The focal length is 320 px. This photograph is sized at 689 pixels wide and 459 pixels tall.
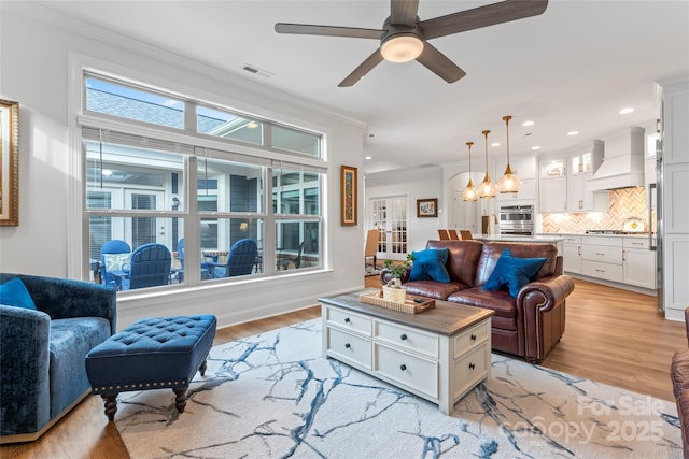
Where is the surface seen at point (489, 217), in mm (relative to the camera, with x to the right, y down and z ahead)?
(3656, -299, 8000)

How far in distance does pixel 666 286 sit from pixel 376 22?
4463 mm

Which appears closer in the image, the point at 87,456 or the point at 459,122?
the point at 87,456

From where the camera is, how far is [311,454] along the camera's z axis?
1.55 metres

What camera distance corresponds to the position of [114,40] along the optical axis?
9.04 feet

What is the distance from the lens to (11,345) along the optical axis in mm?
1579

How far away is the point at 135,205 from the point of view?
303 centimetres

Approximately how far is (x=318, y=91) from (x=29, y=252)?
10.4ft

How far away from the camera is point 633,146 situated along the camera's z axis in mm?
5473

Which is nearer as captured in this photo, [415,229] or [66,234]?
[66,234]

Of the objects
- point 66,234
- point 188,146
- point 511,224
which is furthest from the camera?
point 511,224

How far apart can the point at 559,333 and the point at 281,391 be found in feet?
8.18

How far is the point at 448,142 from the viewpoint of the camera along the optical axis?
620 cm

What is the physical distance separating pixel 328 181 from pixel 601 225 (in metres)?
5.77

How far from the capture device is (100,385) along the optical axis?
5.69ft

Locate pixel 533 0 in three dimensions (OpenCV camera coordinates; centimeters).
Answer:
(98, -119, 165)

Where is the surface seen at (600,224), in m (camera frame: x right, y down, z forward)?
(5.21, -0.11, 6.46)

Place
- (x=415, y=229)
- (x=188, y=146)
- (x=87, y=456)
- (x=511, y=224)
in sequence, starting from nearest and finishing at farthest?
(x=87, y=456) → (x=188, y=146) → (x=511, y=224) → (x=415, y=229)

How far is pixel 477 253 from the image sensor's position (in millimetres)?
3541

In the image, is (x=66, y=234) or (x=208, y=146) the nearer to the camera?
(x=66, y=234)

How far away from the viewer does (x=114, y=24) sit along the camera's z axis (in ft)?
8.57

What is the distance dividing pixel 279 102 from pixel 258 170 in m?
0.90

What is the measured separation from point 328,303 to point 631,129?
6.25 metres
